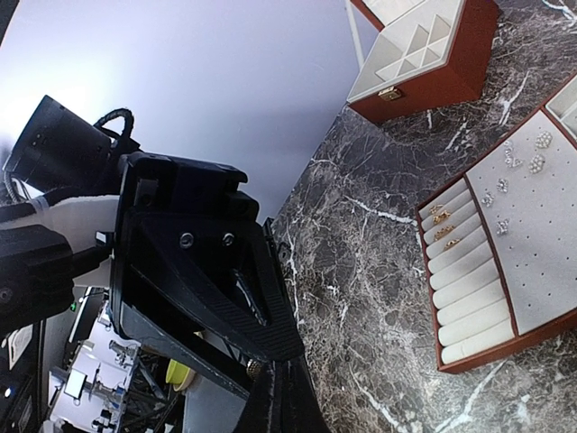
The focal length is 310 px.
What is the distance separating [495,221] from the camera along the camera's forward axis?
0.605 feet

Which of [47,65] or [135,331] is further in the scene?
[47,65]

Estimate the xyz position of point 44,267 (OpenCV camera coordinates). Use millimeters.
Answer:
(-88, 19, 92)

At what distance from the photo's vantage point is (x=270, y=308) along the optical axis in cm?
11.7

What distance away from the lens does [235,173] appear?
156 millimetres

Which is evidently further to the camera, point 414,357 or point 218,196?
point 414,357

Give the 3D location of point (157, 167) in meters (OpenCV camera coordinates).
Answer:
(-0.056, -0.023, 0.131)

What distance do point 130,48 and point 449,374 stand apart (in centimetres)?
82.4

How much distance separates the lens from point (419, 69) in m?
0.296

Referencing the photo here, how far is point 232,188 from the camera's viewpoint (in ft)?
0.512

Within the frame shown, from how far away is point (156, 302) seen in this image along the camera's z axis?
0.415ft

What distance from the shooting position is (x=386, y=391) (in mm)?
228

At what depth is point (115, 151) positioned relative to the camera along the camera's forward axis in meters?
0.190

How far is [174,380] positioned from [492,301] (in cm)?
82.8

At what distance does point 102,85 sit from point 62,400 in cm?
351.9

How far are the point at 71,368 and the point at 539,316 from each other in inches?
147.73

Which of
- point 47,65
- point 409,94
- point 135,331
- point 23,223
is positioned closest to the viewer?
point 23,223

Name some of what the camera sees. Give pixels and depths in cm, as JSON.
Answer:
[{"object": "cream tray", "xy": [532, 271], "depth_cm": 14.2}]
